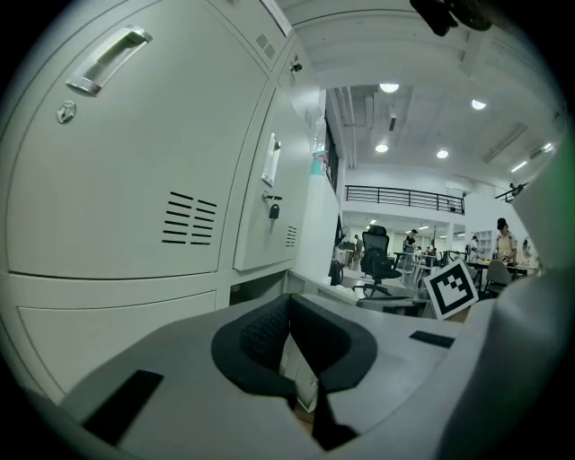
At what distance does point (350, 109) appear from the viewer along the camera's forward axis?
10.152 feet

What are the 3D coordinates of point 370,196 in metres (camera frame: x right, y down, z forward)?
(3.609, -1.451, 5.342)

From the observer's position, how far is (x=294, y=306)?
0.096 m

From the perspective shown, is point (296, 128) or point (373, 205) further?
point (373, 205)

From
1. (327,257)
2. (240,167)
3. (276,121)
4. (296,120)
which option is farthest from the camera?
(327,257)

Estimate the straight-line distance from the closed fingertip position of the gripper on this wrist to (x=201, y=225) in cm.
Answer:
15.1

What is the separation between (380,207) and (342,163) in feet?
8.055

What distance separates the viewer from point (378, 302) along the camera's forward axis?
0.186 metres

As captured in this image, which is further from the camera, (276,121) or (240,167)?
(276,121)

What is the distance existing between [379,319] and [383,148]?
263.68 inches

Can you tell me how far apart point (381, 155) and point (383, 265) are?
5.486 metres

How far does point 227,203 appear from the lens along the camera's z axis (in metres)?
0.204

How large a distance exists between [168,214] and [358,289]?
2.648 meters

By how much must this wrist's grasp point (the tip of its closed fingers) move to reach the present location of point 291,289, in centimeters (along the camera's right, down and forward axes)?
(0.3, 15.4, 33.2)

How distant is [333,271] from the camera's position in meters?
2.026

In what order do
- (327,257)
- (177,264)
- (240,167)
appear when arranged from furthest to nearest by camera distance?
(327,257) → (240,167) → (177,264)

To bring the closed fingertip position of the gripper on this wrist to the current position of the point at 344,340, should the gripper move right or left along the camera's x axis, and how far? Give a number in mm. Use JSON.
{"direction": "right", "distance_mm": 21}

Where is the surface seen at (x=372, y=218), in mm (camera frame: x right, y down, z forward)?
(3649, -458, 5338)

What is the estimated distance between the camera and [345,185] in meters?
5.784

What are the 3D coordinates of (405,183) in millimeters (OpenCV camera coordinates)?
(5051, -1967, 4611)

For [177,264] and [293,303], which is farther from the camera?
[177,264]

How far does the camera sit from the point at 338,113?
3.326 m

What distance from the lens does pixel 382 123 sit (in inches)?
131.48

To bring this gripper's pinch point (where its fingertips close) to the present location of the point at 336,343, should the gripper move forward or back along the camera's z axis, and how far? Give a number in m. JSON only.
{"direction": "back", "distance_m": 0.051}

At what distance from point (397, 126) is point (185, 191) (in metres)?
5.934

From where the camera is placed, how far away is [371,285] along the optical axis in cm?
193.4

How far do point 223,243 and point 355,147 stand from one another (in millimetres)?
6242
